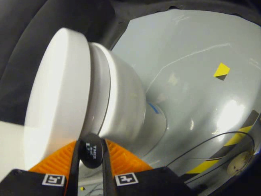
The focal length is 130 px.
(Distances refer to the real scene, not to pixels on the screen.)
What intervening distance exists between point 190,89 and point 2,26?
88.4 cm

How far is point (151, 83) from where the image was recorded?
468 mm

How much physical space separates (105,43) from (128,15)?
272mm

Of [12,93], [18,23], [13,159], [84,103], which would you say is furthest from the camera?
[12,93]

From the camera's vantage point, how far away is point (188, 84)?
37.5 centimetres

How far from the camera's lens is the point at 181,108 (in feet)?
1.212

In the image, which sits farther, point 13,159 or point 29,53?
point 29,53

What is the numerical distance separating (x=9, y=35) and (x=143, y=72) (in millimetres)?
701

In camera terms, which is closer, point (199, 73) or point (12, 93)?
point (199, 73)

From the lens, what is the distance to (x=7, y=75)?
18.90 inches

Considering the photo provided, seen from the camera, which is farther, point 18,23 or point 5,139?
point 18,23

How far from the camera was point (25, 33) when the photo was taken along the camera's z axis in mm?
433

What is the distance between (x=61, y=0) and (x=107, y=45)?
1.431ft

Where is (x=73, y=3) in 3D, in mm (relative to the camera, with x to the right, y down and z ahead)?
(-271, -611, 500)

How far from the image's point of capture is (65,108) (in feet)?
0.400

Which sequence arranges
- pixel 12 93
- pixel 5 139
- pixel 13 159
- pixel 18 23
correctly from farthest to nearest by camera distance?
1. pixel 12 93
2. pixel 18 23
3. pixel 5 139
4. pixel 13 159

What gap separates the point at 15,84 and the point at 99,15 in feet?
2.337

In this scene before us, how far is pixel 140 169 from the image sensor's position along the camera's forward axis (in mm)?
91

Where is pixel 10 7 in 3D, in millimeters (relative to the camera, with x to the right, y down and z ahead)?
(-555, -534, 283)

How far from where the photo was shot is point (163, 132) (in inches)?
14.56

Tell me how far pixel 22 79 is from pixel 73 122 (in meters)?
0.712

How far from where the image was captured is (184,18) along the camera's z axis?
44.6 centimetres

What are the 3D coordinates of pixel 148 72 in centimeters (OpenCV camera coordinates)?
(7.1, -10.8, 49.3)
